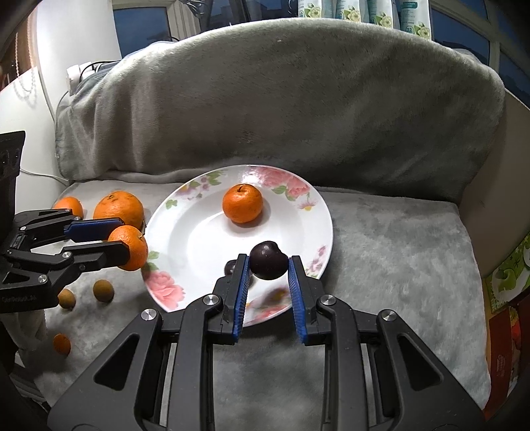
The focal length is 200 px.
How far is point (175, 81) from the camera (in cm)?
17.5
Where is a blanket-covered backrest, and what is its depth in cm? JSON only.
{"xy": [335, 102], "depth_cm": 16.7}
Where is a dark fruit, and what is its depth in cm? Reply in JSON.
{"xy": [269, 264], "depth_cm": 11.3}
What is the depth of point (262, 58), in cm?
15.1
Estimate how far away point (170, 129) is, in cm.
22.4
